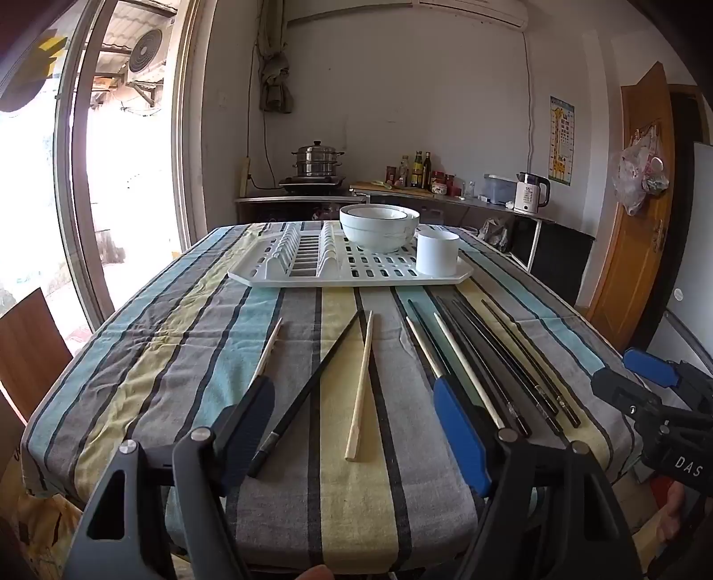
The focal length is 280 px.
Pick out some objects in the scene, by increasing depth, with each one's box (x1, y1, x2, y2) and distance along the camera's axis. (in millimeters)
- light wooden chopstick: [344, 311, 373, 461], 169 mm
- black chopstick: [247, 309, 364, 478], 174 mm
- black chopstick: [481, 300, 581, 428], 187 mm
- black chopstick: [452, 300, 563, 436], 198 mm
- black chopstick: [436, 298, 532, 438], 252 mm
- striped tablecloth: [22, 223, 640, 573], 255 mm
- white cup: [416, 228, 459, 278], 393 mm
- white bowl: [340, 204, 420, 253], 458 mm
- white dish rack: [227, 222, 473, 287], 469 mm
- electric kettle: [513, 172, 551, 215], 1185 mm
- metal steamer pot: [292, 141, 344, 177], 1388 mm
- plastic storage container: [483, 174, 517, 205], 1414 mm
- clear plastic bag: [477, 216, 509, 251], 1595 mm

